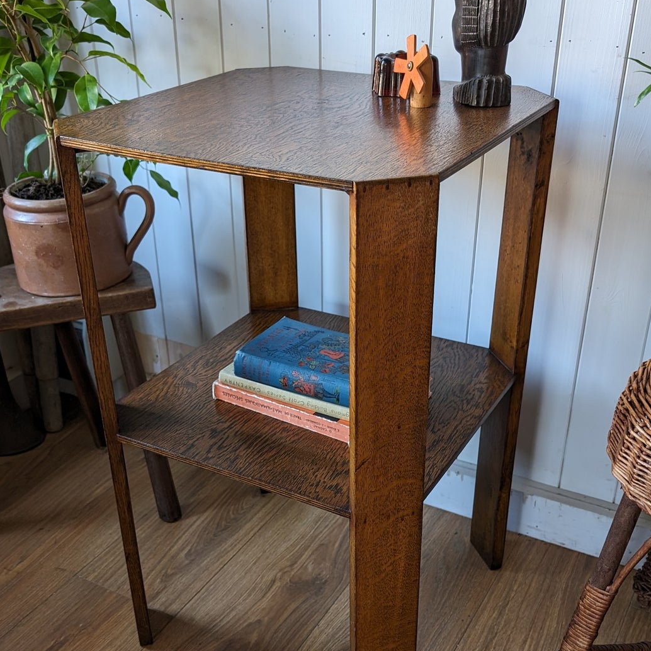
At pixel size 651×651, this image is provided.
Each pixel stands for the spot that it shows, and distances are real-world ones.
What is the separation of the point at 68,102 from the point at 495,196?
3.30ft

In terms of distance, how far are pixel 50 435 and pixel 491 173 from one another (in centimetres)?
124

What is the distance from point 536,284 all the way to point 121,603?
957 millimetres

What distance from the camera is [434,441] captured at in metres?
1.25

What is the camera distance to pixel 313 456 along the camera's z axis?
122cm

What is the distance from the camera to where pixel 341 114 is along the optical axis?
3.77ft

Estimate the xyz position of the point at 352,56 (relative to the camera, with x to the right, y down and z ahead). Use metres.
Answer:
(0.05, -0.48, 1.50)

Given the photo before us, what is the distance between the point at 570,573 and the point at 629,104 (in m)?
0.88

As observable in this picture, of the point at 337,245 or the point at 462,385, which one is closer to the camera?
the point at 462,385

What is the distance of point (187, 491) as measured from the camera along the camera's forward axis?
1853mm

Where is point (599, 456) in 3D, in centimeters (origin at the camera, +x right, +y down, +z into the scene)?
(52, 25, 158)

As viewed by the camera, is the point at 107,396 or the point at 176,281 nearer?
the point at 107,396

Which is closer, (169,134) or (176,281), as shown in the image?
(169,134)

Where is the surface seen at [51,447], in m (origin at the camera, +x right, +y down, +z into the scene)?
(-0.66, 0.29, 1.99)

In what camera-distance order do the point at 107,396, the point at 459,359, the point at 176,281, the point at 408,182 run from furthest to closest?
1. the point at 176,281
2. the point at 459,359
3. the point at 107,396
4. the point at 408,182

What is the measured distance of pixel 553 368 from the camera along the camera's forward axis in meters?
1.56

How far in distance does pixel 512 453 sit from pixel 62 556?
914mm

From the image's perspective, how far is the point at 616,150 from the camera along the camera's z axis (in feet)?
4.44

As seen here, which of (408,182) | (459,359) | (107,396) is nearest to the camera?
(408,182)

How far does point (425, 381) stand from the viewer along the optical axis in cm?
104

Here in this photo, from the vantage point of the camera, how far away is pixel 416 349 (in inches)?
39.7

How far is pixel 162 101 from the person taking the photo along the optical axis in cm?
121

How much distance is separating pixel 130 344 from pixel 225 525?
1.40 ft
